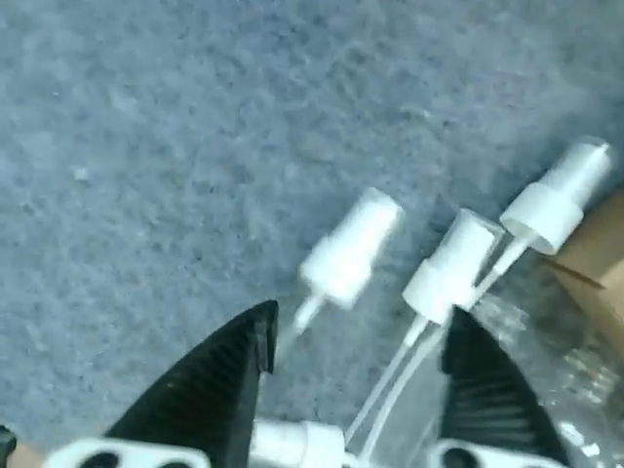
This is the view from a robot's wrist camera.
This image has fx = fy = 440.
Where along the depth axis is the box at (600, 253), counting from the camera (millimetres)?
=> 141
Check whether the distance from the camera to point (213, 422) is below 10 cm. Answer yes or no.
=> yes
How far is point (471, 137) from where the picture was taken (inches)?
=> 6.5
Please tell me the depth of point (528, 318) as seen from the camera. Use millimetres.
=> 179
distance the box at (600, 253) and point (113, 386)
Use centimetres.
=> 19.7
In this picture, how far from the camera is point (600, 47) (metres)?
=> 0.158
